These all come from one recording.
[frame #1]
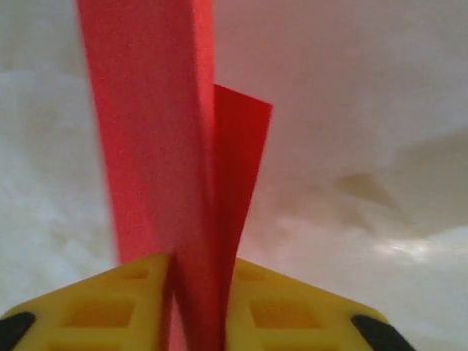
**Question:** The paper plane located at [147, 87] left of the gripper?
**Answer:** yep

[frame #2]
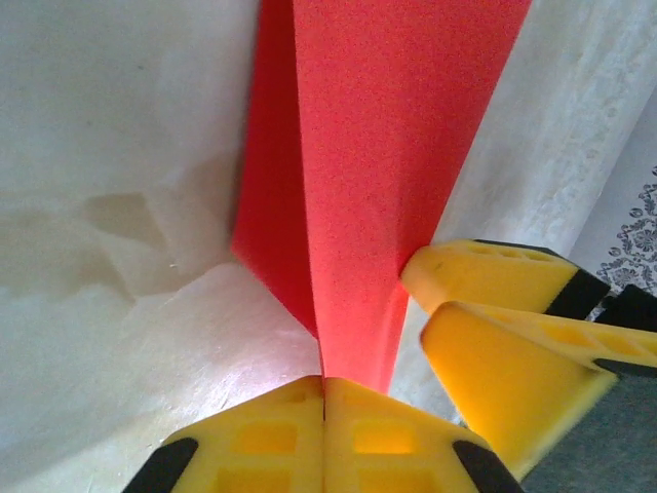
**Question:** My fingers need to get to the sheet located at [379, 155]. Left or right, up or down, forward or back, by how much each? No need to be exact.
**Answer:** 1 cm to the right, then 5 cm up, then 4 cm forward

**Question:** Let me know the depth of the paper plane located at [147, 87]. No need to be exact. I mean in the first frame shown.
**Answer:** 12 cm

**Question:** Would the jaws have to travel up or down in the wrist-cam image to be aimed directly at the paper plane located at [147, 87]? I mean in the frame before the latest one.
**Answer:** up

